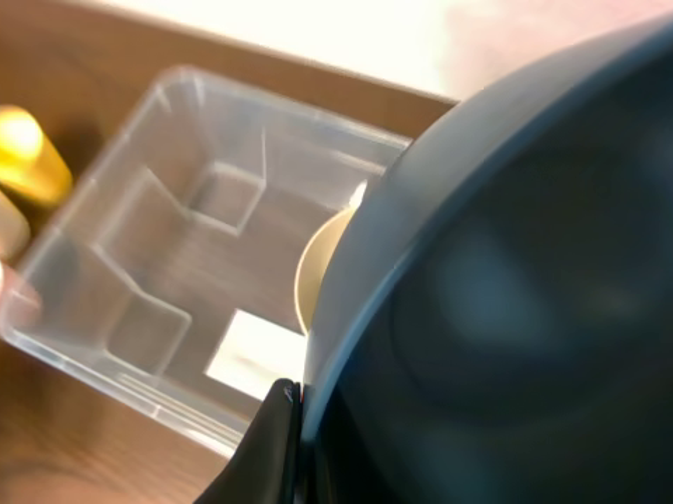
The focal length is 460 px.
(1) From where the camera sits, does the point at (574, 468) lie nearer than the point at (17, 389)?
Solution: yes
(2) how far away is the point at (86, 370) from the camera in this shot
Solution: roughly 329 mm
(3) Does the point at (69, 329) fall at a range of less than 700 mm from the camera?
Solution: yes
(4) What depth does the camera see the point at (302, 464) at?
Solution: roughly 67 mm
